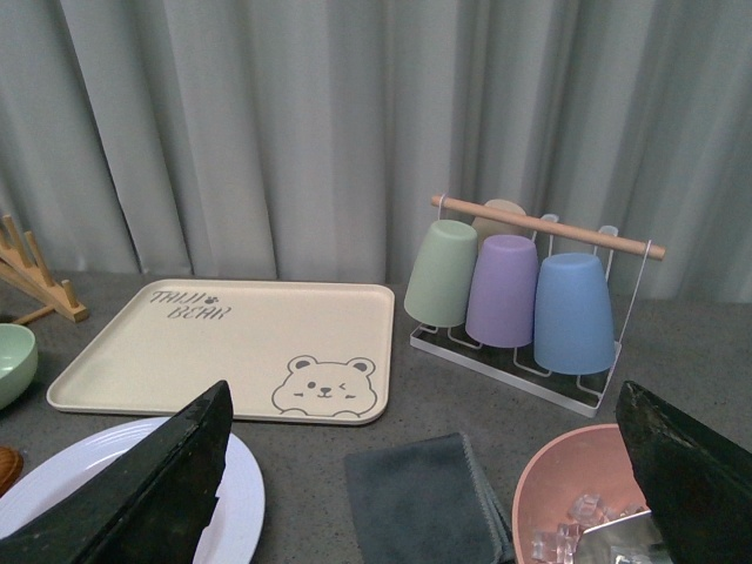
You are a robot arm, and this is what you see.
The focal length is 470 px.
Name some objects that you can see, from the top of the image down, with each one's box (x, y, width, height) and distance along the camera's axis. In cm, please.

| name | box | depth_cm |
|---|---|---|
| cup drying rack | [410, 194, 255, 224] | 51.5 |
| plastic cup | [471, 199, 55, 51] | 54.5 |
| wooden dish rack | [0, 215, 88, 109] | 68.2 |
| plastic cup | [404, 220, 73, 108] | 52.7 |
| plastic cup | [465, 235, 73, 113] | 48.9 |
| plastic cup | [533, 253, 83, 122] | 45.5 |
| beige bear tray | [47, 280, 348, 145] | 59.1 |
| green bowl | [0, 323, 38, 86] | 55.4 |
| white plate | [0, 417, 264, 147] | 36.1 |
| dark gray cloth | [344, 432, 169, 132] | 40.1 |
| brown wooden object | [0, 446, 24, 50] | 44.5 |

